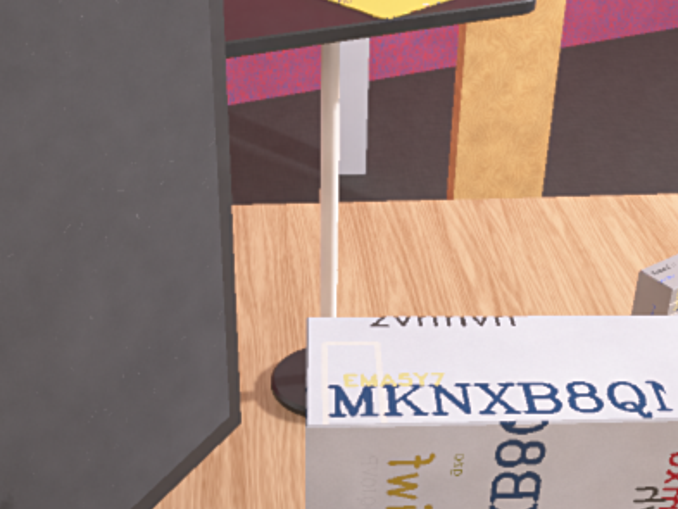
**Work out how far point (x=354, y=411) is from the camera's viewpoint. In cm, please.**
About 32.7 centimeters.

**How far would I have to move to get from point (x=183, y=468) to point (x=492, y=225) in a straight line in cm?**
About 44.7 centimeters.

**Can you tell how far point (x=169, y=392) is from the camera in cm?**
About 43.6 centimeters.

**What's the depth to point (x=11, y=504) in cm?**
About 37.0 centimeters.

**What distance separates point (x=454, y=421) from the camera in cm?**
About 32.3 centimeters.

**Estimate the distance from the camera to point (x=492, y=225). In cm, please.**
About 85.2 centimeters.

**Which is nearest the camera out of point (x=183, y=468) and point (x=478, y=447)?**
Point (x=478, y=447).

**I'd like to know the distance between point (x=454, y=421) and point (x=11, y=504). In cm, please.**
About 15.3 centimeters.

